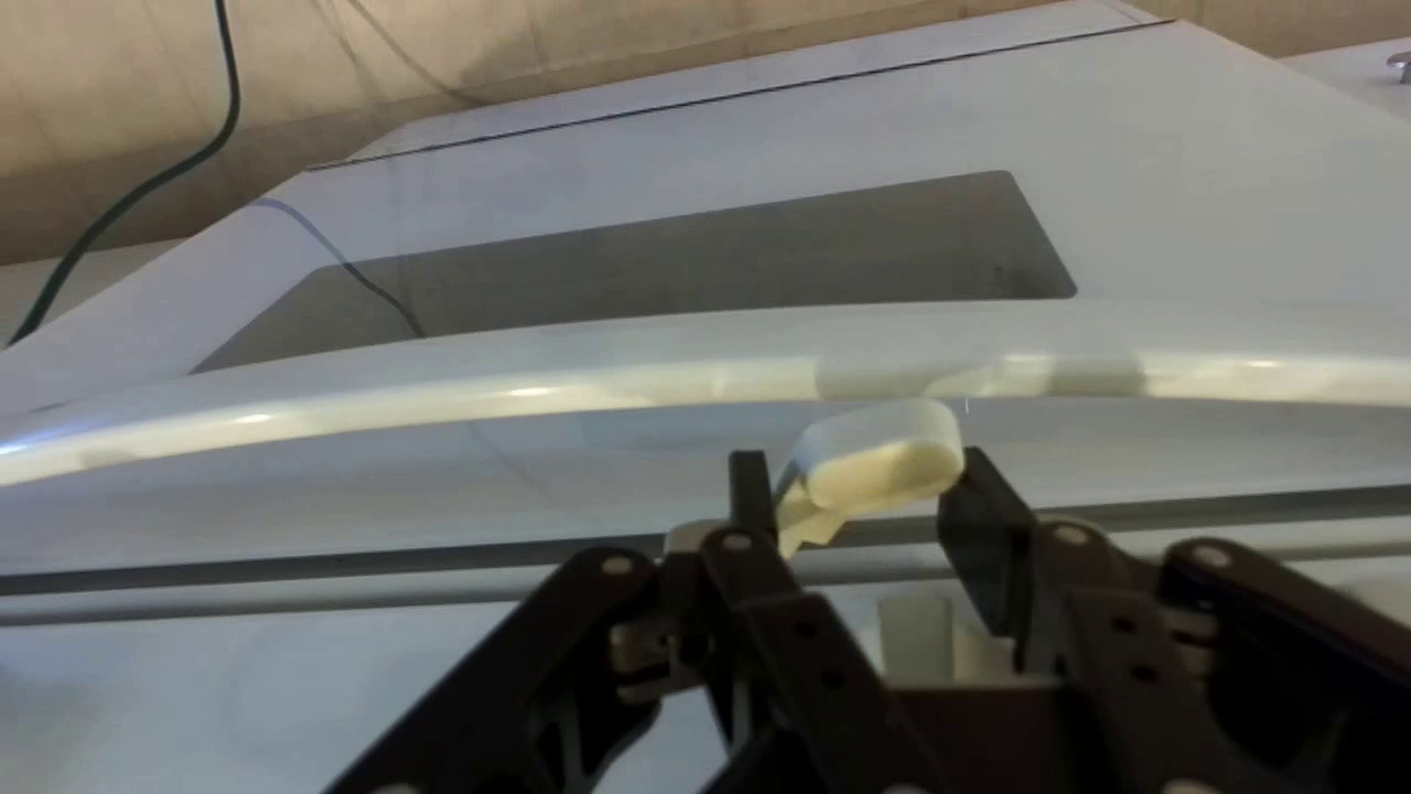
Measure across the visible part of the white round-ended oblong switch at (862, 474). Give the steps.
True size ≈ 2.1 cm
Edges: (838, 416), (878, 510)
Size in the image = √((878 − 838)² + (510 − 416)²) = 102 px
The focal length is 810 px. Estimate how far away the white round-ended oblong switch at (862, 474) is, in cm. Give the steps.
Distance = focal length × true size ÷ size in the image = 810 × 2.1 ÷ 102 = 16.7 cm
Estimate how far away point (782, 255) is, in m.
0.381
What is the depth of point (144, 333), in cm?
45.4
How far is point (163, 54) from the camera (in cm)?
100.3
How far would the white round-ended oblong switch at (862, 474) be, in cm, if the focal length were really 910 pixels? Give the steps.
Distance = focal length × true size ÷ size in the image = 910 × 2.1 ÷ 102 = 18.7 cm
